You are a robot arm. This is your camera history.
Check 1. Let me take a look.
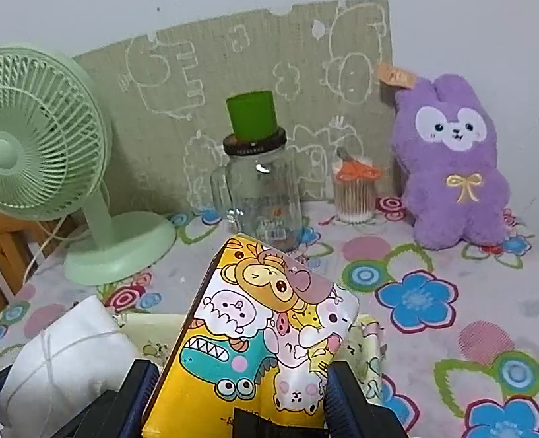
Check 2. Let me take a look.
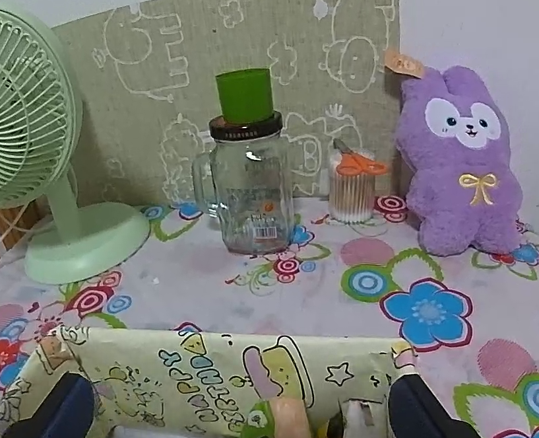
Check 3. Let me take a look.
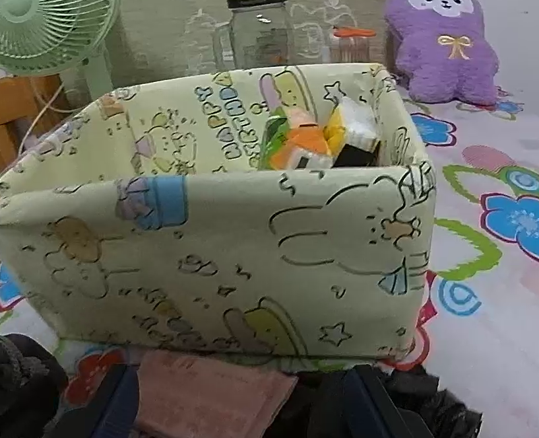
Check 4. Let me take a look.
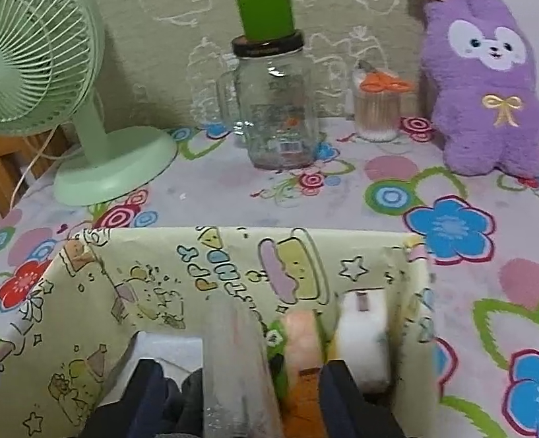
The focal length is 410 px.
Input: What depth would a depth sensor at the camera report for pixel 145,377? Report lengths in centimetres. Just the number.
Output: 10.4
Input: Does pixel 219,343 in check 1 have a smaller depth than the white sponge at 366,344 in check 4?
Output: yes
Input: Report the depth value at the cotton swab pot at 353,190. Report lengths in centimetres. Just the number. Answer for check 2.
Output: 45.8
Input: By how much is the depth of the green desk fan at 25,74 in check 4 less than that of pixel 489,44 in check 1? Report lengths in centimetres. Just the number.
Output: 15.2
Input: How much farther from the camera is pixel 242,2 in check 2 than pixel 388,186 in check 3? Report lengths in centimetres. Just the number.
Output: 32.0
